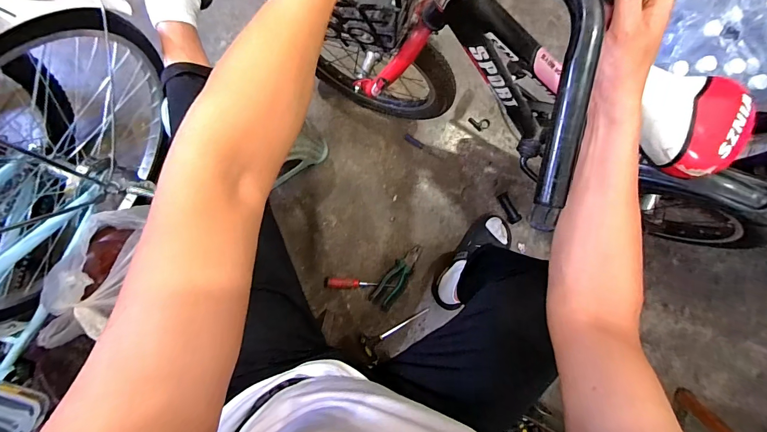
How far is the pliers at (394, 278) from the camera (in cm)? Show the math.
Edges: (421, 246), (373, 304)
Actual size parallel to the image plane ≈ 19.9 cm
Size in pixels = √((421 − 373)² + (304 − 246)²) = 75 px
Focal length ≈ 350 px
Distance from the camera = focal length × actual size ÷ size in pixels = 350 × 19.9 ÷ 75 = 92.9 cm
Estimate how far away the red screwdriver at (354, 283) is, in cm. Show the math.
Edges: (323, 283), (378, 285)
Actual size parallel to the image plane ≈ 14.6 cm
Size in pixels = √((378 − 323)² + (285 − 283)²) = 55 px
Distance from the camera = focal length × actual size ÷ size in pixels = 350 × 14.6 ÷ 55 = 92.9 cm
